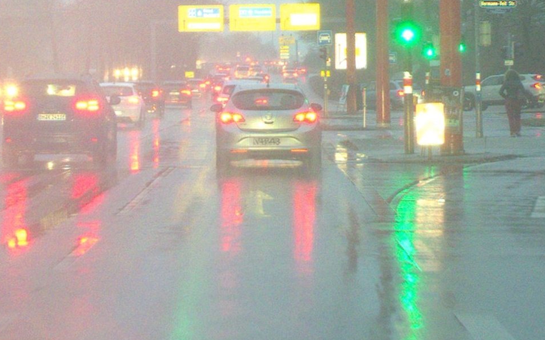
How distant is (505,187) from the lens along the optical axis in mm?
37929

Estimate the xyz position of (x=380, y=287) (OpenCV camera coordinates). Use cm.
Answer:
(212, 228, 3827)

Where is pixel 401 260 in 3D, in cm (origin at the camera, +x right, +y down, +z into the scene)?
(240, 167, 3623)

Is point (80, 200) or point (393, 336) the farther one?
point (393, 336)

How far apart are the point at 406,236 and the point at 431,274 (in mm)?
854

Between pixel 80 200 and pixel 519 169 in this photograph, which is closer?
pixel 80 200

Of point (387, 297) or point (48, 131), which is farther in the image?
point (387, 297)

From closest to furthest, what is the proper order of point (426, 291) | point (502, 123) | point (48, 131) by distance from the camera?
point (48, 131)
point (502, 123)
point (426, 291)

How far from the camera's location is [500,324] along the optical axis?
35.9 meters

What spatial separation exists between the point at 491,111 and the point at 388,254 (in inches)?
149

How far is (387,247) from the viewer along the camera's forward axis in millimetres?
36221

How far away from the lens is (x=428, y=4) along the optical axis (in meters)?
38.0

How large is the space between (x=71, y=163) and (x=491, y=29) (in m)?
9.23

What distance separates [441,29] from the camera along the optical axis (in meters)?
38.0

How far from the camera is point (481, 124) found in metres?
36.2

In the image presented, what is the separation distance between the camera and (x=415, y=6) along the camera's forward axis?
130 feet

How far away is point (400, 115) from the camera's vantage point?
36.3m

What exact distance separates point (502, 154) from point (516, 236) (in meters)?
2.28

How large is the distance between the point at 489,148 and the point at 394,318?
3.61 m

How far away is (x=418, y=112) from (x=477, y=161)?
1428mm

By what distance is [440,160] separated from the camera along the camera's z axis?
1426 inches

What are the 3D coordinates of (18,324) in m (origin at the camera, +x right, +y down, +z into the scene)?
(-1.60, 0.97, 12.30)

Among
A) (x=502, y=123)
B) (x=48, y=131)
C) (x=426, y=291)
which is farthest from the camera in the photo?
(x=426, y=291)
